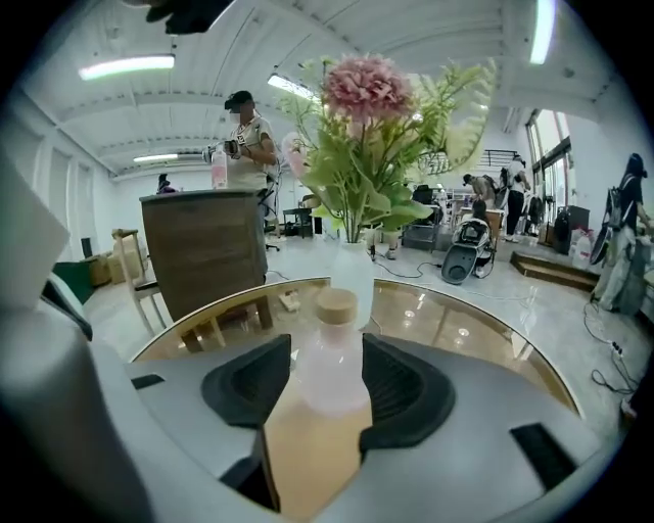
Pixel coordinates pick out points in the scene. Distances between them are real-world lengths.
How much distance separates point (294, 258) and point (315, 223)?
5.388ft

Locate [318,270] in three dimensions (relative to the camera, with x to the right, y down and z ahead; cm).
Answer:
(-7.5, 12.5, 173.9)

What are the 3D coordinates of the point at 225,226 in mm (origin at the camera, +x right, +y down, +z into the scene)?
(-417, -138, 576)

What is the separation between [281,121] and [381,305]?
3830 millimetres

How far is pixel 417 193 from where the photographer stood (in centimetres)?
353.9

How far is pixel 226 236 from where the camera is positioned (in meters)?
0.589

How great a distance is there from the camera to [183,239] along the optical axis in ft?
1.521

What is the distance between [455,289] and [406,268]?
604 mm

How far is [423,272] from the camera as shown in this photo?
1.481 m

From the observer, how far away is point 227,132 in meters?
2.616

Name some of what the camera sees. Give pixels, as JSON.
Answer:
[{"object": "small container", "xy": [332, 373]}, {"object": "glass worktop", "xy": [466, 319]}]

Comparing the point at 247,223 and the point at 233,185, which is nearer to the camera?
the point at 247,223

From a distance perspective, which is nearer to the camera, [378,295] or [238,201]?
[378,295]

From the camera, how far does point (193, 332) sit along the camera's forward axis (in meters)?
0.231

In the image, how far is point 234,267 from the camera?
0.637m

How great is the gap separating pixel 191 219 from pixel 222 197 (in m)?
0.149

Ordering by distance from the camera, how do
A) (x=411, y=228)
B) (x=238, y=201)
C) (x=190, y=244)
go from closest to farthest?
(x=190, y=244)
(x=238, y=201)
(x=411, y=228)

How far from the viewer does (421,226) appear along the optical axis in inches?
93.97
